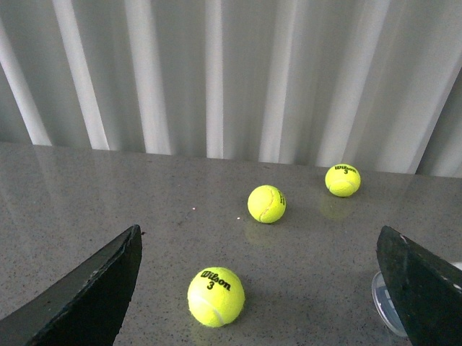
Input: Estimate the vertical offset, in the gripper frame, from the end-effector axis to the tennis ball at pixel x=215, y=292. Measure in inches. Count down as positive.
Output: 8.3
Input: By how much, and which way, is the tennis ball at pixel x=215, y=292 off to the side of the gripper, in inches? Positive means right.
Output: -1.0
Input: In the approach direction, what's the distance between the fingertips and the tennis ball at pixel x=215, y=292, in inches?
Output: 5.6
